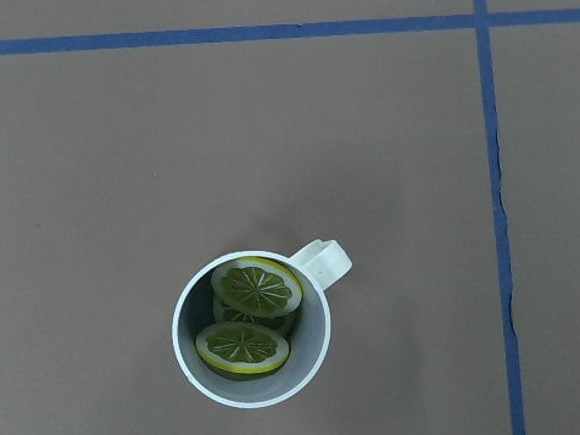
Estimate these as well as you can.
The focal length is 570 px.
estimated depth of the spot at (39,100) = 375 mm
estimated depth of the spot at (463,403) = 405 mm
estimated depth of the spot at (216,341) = 348 mm
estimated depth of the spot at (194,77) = 389 mm
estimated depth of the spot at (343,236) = 398 mm
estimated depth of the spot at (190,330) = 347 mm
